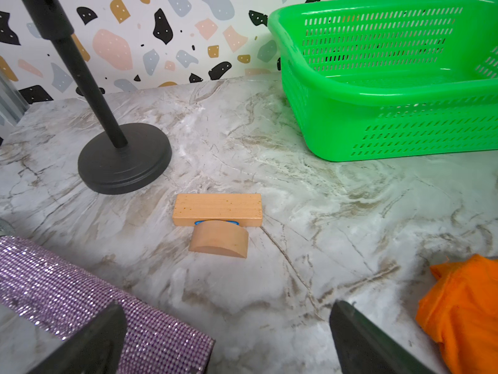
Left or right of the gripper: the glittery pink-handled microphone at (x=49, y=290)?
left
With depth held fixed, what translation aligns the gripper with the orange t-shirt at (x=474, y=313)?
0.167 m to the right and 0.045 m down
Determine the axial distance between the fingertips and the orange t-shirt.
approx. 0.030 m
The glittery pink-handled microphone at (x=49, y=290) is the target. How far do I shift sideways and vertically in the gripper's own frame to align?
0.119 m to the left and 0.028 m down
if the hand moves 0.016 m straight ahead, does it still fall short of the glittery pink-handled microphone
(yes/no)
yes
